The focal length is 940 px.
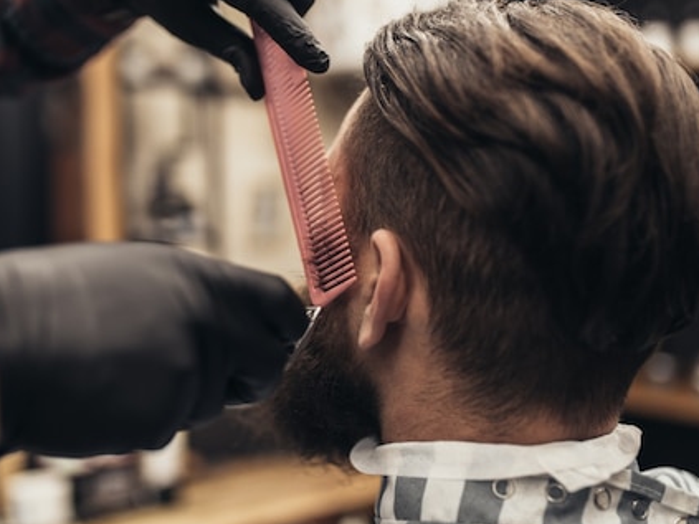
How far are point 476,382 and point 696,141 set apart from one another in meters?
0.35

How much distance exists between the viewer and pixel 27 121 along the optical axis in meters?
2.67

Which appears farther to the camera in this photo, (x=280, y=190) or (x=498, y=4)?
(x=280, y=190)

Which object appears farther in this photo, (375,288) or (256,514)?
(256,514)

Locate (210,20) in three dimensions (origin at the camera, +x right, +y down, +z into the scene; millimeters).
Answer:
(-181, -315, 1217)

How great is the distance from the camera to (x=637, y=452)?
106 centimetres

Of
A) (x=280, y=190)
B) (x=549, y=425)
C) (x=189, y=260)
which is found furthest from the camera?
(x=280, y=190)

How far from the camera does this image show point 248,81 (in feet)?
3.82

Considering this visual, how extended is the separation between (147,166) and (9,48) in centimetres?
158

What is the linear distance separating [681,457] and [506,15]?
120 inches

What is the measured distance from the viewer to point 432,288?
1.04 m

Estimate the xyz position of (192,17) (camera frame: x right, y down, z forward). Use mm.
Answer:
(-205, -320, 1220)

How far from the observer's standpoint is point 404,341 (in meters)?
1.08

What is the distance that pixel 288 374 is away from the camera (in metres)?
1.25

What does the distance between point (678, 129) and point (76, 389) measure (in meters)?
0.65

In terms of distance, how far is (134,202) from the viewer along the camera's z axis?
3.03 metres

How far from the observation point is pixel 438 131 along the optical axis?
38.6 inches

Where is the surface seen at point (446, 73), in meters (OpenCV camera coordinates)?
(0.10, -0.20, 0.98)

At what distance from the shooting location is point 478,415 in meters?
1.05

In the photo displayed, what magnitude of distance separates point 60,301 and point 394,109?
0.48m

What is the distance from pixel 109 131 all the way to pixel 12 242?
43 centimetres

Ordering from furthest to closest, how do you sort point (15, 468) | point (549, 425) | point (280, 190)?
point (280, 190), point (15, 468), point (549, 425)

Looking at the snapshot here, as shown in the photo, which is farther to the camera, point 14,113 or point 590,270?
point 14,113
